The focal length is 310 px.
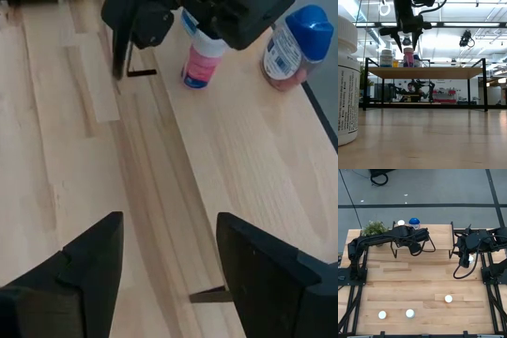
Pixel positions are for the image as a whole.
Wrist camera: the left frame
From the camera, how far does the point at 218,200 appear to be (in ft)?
1.121

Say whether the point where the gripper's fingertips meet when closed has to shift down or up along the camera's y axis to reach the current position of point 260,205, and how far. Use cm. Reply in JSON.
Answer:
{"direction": "down", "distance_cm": 2.2}

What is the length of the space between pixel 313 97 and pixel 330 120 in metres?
0.155

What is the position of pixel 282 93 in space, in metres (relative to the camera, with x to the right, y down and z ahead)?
(0.152, -0.102, 0.426)

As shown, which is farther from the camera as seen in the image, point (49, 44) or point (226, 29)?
point (49, 44)

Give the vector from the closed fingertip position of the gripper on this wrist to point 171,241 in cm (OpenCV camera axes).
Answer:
(0.1, 9.0, 35.1)

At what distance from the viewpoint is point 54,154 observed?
0.472 meters

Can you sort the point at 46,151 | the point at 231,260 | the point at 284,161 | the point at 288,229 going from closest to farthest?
1. the point at 231,260
2. the point at 288,229
3. the point at 284,161
4. the point at 46,151

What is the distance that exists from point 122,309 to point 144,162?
0.225 meters

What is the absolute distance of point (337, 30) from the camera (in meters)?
2.052

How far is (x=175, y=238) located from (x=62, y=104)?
0.959ft

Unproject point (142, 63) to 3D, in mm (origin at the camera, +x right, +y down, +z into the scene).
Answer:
(-52, -202, 582)

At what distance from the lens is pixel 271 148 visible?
38.5cm

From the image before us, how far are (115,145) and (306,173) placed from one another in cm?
28.4

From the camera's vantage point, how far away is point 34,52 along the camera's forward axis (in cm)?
53.8

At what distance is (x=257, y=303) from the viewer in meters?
0.078

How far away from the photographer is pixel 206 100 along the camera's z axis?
394 mm

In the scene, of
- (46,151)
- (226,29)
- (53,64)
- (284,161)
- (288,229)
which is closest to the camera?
(226,29)

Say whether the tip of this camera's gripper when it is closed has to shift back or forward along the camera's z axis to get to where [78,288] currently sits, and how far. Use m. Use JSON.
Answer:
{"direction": "back", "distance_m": 0.053}

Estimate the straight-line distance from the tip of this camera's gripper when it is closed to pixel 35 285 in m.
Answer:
0.060

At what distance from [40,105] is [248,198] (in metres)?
0.367

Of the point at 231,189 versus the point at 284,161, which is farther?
the point at 284,161

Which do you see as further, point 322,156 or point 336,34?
point 336,34

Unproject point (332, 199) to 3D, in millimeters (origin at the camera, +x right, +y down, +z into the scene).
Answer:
(193, 36, 375)

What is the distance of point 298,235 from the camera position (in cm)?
34.6

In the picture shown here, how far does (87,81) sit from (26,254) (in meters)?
0.311

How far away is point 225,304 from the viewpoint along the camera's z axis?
0.443 m
